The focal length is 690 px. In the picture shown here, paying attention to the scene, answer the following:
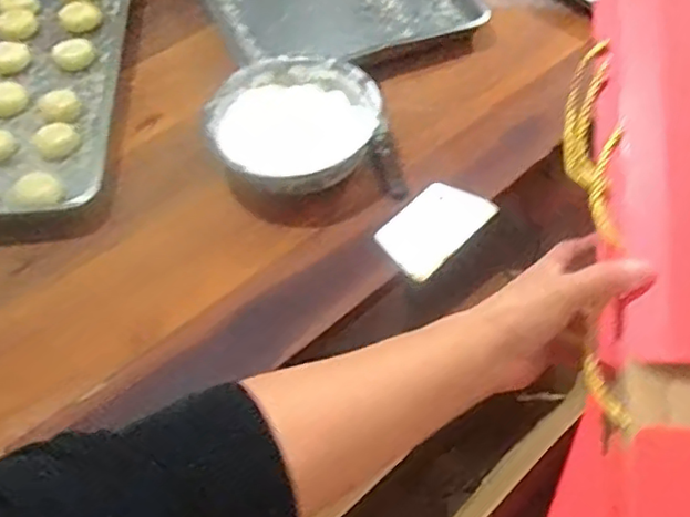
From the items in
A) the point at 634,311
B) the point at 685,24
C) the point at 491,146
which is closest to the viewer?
the point at 634,311

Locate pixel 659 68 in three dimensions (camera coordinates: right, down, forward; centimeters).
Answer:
(20.4, -12.4, 42.3)

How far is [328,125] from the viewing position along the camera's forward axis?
3.195ft

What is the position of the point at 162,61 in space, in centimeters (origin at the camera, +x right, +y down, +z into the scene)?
(-27.5, -30.9, 119.4)

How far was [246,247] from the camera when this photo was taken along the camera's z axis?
91.6 centimetres

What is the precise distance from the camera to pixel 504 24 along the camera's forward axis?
3.743 feet

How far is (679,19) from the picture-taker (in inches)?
16.85

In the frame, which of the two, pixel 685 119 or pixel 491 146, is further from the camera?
pixel 491 146

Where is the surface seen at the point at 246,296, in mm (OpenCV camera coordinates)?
(-111, 48, 874)

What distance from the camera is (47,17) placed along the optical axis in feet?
4.528

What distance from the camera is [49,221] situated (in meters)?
0.977

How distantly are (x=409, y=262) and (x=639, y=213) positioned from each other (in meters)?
0.477

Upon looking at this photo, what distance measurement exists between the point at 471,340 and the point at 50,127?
2.884 feet

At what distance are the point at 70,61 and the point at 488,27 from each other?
661mm

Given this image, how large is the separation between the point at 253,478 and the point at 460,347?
129mm

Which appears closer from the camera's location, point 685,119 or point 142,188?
point 685,119

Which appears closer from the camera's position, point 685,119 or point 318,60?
point 685,119

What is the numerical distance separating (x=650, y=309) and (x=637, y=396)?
0.051 metres

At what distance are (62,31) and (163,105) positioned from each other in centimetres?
30.8

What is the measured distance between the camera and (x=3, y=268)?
95.8cm

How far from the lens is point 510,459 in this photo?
0.939 metres

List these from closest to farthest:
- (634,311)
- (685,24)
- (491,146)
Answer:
(634,311), (685,24), (491,146)

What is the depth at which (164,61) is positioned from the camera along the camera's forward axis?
1.193 metres
